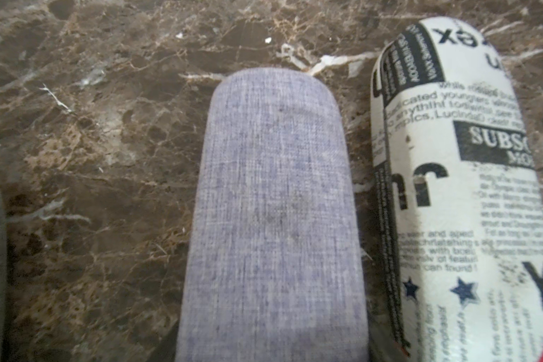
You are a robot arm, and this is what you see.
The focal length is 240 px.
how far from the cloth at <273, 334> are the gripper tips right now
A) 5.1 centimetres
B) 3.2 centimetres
B
